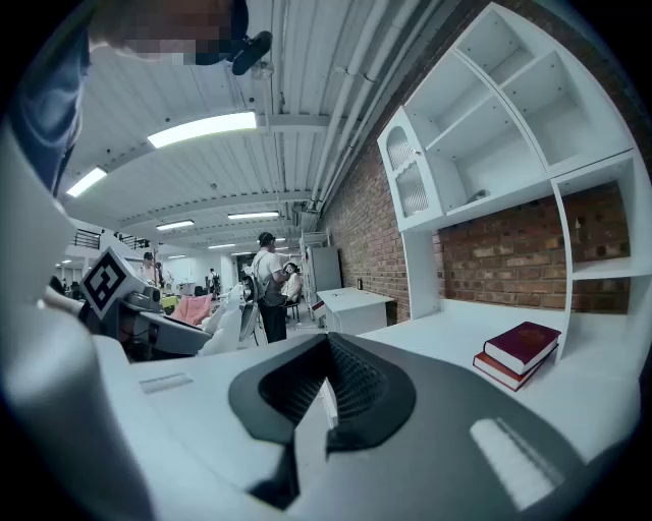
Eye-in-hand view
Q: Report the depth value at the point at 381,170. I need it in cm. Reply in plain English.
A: The distance from the camera to the point at 381,170 is 134.1 cm.
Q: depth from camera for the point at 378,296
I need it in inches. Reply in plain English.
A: The point at 378,296 lies at roughly 61.5 in from the camera.
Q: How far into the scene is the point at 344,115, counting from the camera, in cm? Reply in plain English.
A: Seen from the camera, the point at 344,115 lies at a depth of 143.2 cm.
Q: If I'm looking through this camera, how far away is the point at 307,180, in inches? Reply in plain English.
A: The point at 307,180 lies at roughly 113.2 in from the camera.
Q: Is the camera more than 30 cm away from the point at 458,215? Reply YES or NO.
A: YES
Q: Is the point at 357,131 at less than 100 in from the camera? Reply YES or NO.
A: YES
